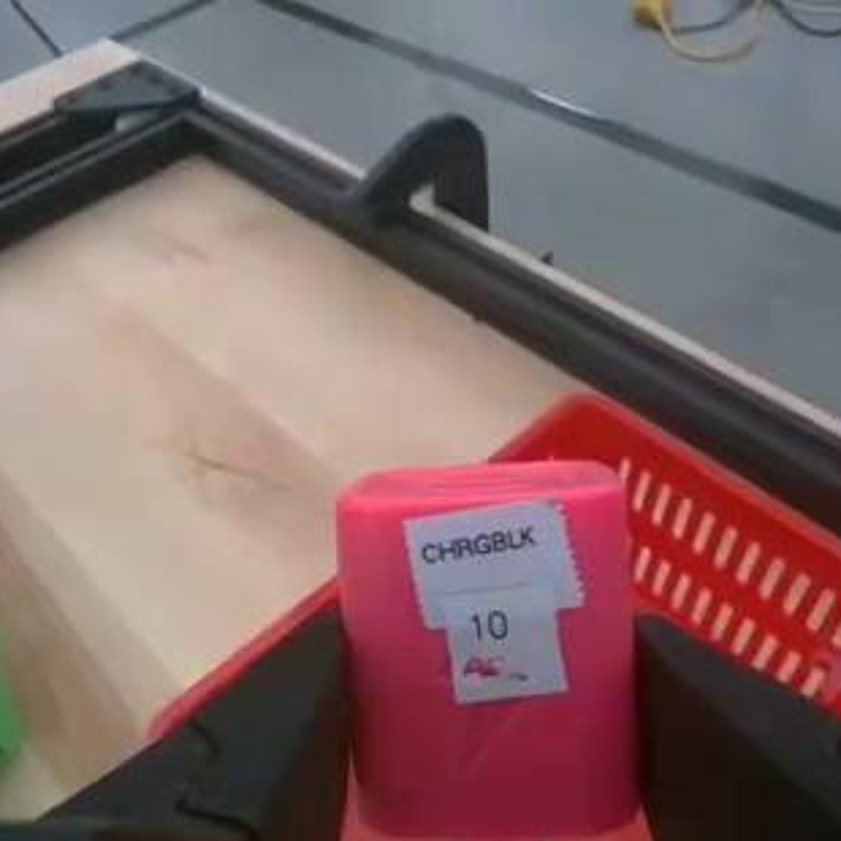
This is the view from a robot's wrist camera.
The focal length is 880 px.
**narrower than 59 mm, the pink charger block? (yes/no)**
Yes

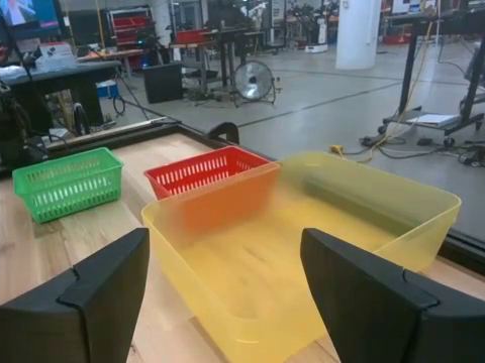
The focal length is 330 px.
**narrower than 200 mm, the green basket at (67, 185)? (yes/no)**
Yes

